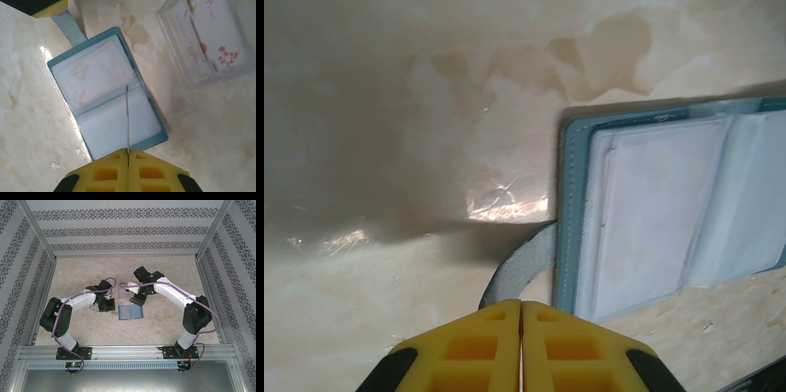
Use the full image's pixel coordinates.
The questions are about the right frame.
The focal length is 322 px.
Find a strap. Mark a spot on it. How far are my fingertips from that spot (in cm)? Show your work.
Where the fingertips would meet: pixel (522, 316), depth ≈ 9.4 cm
Strap: pixel (513, 274), depth ≈ 13.0 cm
Forward = object depth − fingertip depth = 13.0 − 9.4 = 3.6 cm
Right of the fingertips ≈ -0.3 cm
Down from the fingertips ≈ -0.4 cm
Total distance = √(forward² + right² + down²) = √(3.6² + (-0.3)² + (-0.4)²) = 3.6 cm
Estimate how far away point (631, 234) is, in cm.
13.7
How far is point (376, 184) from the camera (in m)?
0.10
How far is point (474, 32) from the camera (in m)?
0.09
